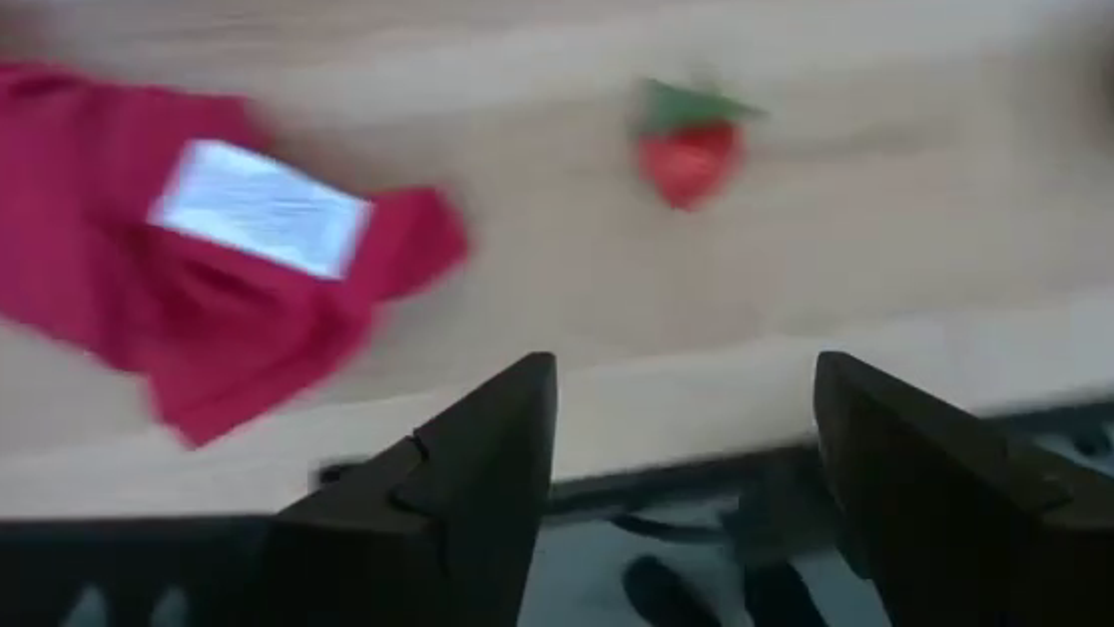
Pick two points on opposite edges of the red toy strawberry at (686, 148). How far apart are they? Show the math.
True span ≈ 3.1 cm
Edges: (640, 140), (740, 158)
Apparent span = √((740 - 640)² + (158 - 140)²) = 102 px
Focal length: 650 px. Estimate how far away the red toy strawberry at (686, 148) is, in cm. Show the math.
Depth = focal length · true span / apparent span = 650 · 3.1 / 102 = 19.8 cm
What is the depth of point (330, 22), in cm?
19.3
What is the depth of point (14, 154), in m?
0.150
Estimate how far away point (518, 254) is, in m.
0.219
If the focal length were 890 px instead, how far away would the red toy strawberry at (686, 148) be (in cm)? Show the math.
Depth = focal length · true span / apparent span = 890 · 3.1 / 102 = 27.0 cm
